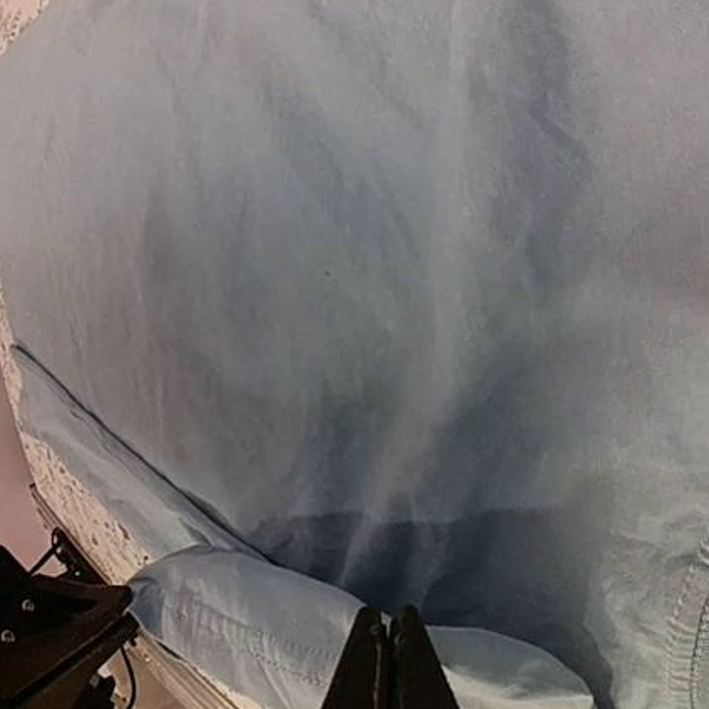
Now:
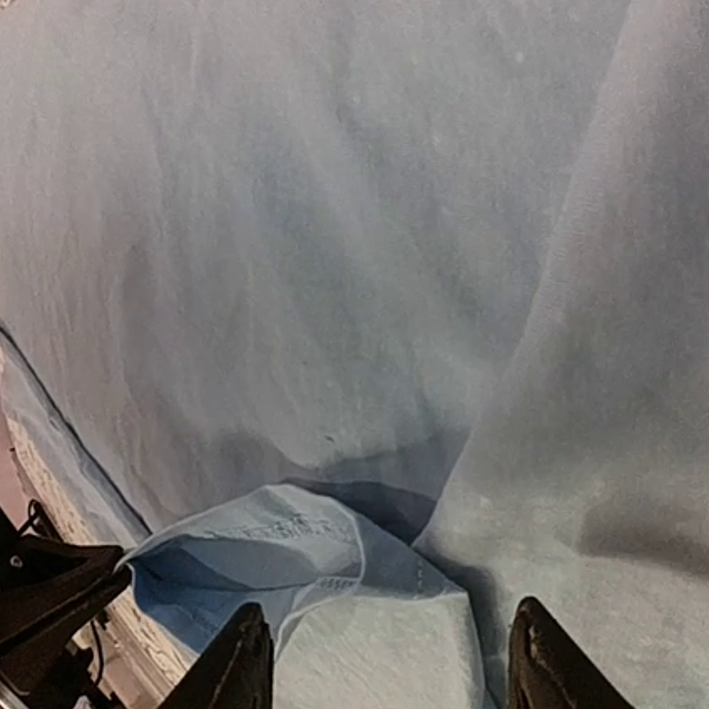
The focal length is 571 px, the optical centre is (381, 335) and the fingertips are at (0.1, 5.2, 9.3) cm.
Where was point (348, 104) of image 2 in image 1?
[318, 6]
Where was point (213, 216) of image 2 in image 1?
[222, 134]
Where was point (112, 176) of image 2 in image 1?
[131, 141]
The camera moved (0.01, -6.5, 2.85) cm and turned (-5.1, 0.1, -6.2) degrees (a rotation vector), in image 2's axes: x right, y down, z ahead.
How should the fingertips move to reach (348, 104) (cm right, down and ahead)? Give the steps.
Match in image 1: (318, 6)
Lens distortion: too large to triangulate
Depth by eye ≈ 11.8 cm
Right of the camera ≈ -0.7 cm
Down from the camera ≈ -5.0 cm
From the fingertips = (right, down, depth) − fingertips = (-0.7, -5.0, 11.8) − (0.1, 5.2, 9.3) = (-0.8, -10.2, 2.5) cm
Between the fingers? no
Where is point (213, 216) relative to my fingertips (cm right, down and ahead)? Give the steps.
Match in image 1: (222, 134)
Lens distortion: too large to triangulate
Depth by eye ≈ 16.5 cm
Right of the camera ≈ -5.1 cm
Down from the camera ≈ -3.6 cm
From the fingertips = (right, down, depth) − fingertips = (-5.1, -3.6, 16.5) − (0.1, 5.2, 9.3) = (-5.2, -8.8, 7.2) cm
Between the fingers? no
